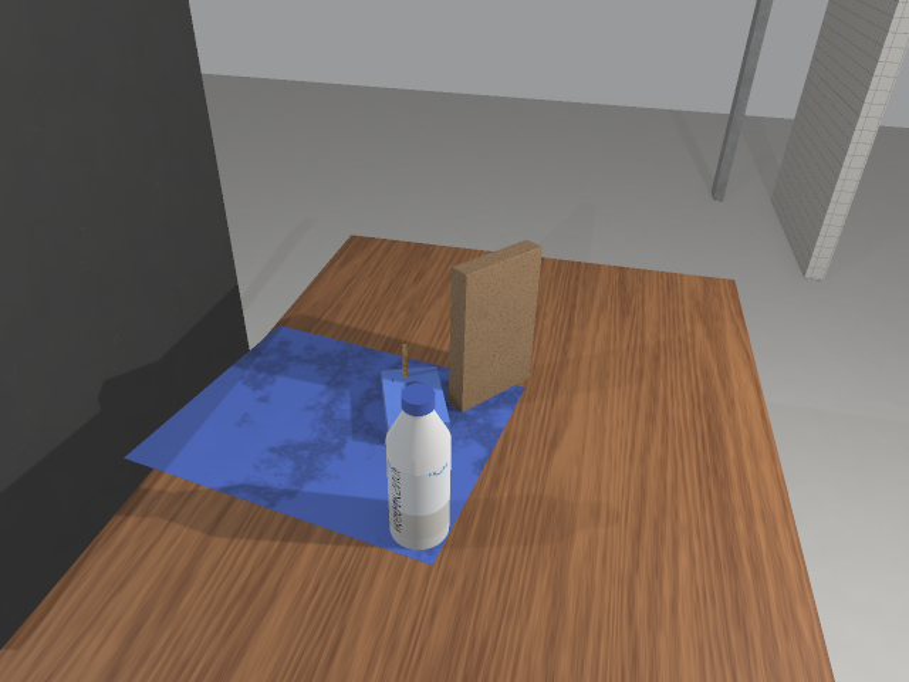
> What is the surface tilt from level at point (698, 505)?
approx. 0 deg
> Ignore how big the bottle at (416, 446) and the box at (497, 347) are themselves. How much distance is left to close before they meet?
approx. 15.5cm
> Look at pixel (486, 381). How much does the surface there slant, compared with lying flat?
approx. 90 deg
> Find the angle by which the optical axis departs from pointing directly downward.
approx. 57 deg
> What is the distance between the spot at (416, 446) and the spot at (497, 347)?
approx. 25.9cm
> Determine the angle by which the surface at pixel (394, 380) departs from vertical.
approx. 89 deg
